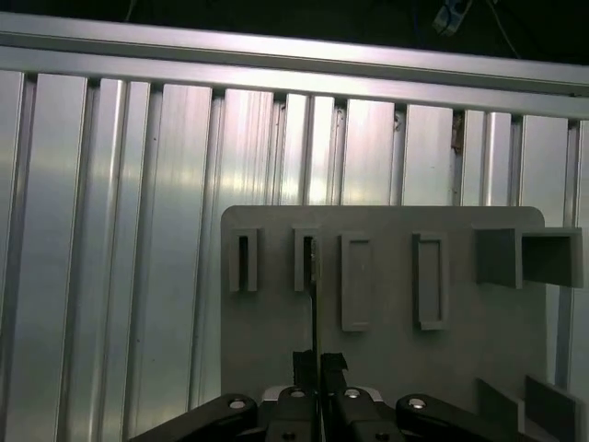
need distance the grey plastic plate near 396,369 to pixel 167,79
Options: 23.4 cm | 48.1 cm | 11.4 cm
=> 23.4 cm
The grey plastic plate near 396,369 — depth?
Options: 37.9 cm | 22.4 cm
=> 22.4 cm
Compare the depth of pixel 565,182 and pixel 268,29; which is closer to the camera?
Options: pixel 565,182 | pixel 268,29
=> pixel 565,182
Does the gap between the lens and the raised slotted blocks near 304,261 exceed 11 cm?
Options: Yes | No
=> Yes
Kindly provide the distance between the raised slotted blocks near 304,261 and pixel 353,150.
Options: 2.7 cm | 4.7 cm | 8.1 cm
=> 8.1 cm
distance from pixel 565,182 to pixel 316,63?
Options: 33.6 cm | 108.4 cm | 60.4 cm | 18.7 cm
=> 18.7 cm
How far is pixel 316,63 from me, looking through this camera?
Options: 86.5 cm | 23.9 cm | 45.4 cm
=> 23.9 cm
